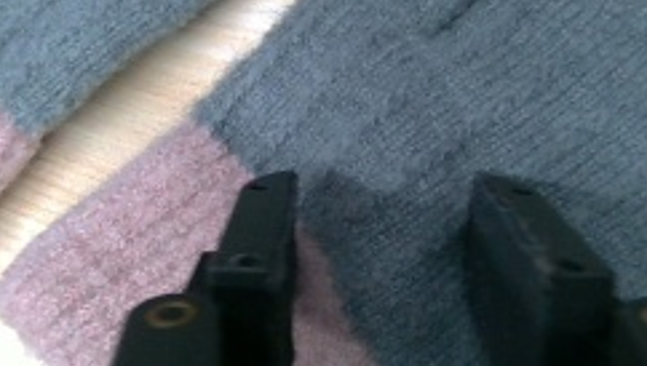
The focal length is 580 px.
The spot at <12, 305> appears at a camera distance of 11.3 centimeters.
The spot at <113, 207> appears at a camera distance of 11.3 centimeters.
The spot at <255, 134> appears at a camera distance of 11.3 centimeters.
